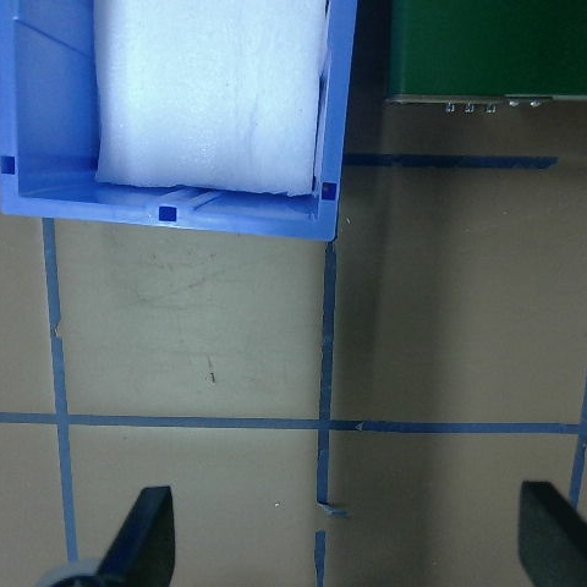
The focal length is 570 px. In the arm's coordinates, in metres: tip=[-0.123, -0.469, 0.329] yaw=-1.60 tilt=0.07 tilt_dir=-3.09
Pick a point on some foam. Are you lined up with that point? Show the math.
Foam: pixel (209, 82)
Going straight down, the gripper lands at: (312, 289)
Error right in the picture ~ -0.074 m
Error up in the picture ~ 0.165 m
Picture right, in the arm's axes = (cos(yaw), sin(yaw)) = (cos(-1.60), sin(-1.60)) = (-0.029, -1.000)
Picture up, in the arm's axes = (-sin(yaw), cos(yaw)) = (1.000, -0.029)
Move = error right * picture right + error up * picture up = -0.074 * (-0.029, -1.000) + 0.165 * (1.000, -0.029) = (0.167, 0.069) m
Target = tip + move = (-0.123, -0.469) + (0.167, 0.069) = (0.044, -0.400) m
Distance to move = sqrt(0.167**2 + 0.069**2) = 0.181 m
Lined up (within 0.02 m)? 0.181 >= 0.02, so no
